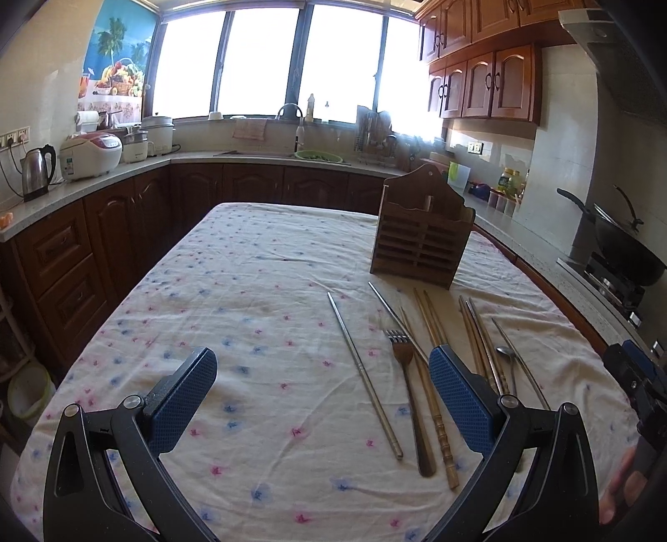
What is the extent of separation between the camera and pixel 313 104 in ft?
5.218

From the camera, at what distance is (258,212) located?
60.2cm

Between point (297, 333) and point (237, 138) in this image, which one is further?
point (237, 138)

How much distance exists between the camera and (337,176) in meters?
1.343

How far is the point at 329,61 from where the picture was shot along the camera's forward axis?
5.079 feet

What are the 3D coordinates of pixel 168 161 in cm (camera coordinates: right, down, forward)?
(-89.6, -65.8, 122.0)

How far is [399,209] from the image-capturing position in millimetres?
353

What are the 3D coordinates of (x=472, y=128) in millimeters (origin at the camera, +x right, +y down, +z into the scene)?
(1074, -1028, 1377)

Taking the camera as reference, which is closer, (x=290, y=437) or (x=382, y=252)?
(x=290, y=437)

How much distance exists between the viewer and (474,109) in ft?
3.359

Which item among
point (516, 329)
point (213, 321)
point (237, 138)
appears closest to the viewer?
point (213, 321)

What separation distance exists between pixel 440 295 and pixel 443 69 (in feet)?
6.150

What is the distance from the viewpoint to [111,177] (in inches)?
30.29

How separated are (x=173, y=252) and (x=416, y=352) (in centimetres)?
39.5

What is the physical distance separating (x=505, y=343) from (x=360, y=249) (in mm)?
304

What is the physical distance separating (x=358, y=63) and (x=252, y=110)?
95.9 centimetres

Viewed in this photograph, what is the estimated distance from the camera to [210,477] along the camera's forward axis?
0.402 feet
